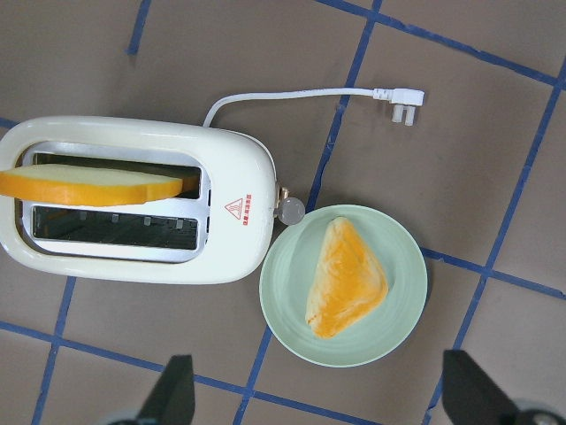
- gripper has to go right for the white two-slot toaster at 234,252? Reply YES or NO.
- NO
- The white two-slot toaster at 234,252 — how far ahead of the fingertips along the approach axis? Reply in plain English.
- The remaining forward travel before the fingers are even with the white two-slot toaster at 234,252 is 6.9in.
